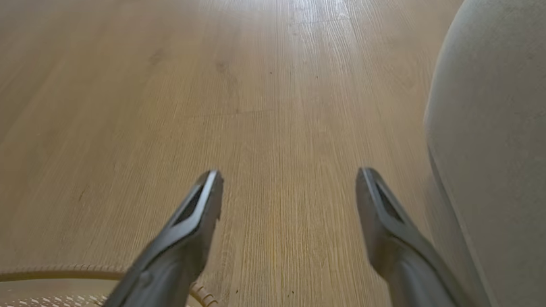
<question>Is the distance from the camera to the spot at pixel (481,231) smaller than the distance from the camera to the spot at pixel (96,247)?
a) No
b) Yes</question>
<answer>b</answer>
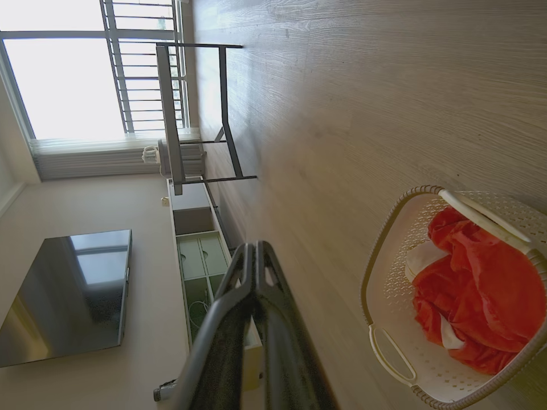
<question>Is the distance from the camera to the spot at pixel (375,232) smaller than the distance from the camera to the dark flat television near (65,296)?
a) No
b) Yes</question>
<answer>b</answer>
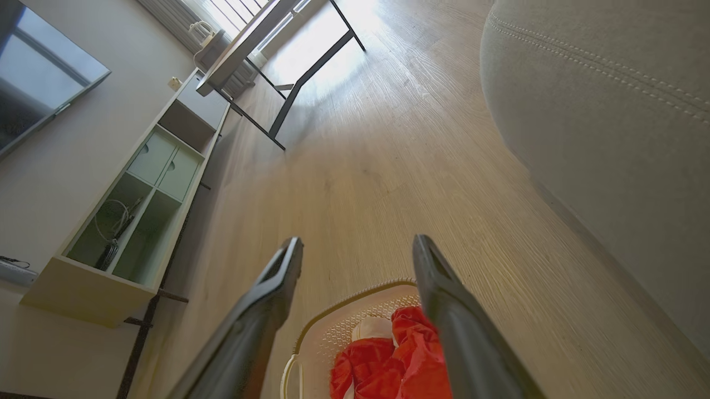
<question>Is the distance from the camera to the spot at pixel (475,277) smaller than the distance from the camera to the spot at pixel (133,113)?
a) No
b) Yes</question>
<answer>b</answer>
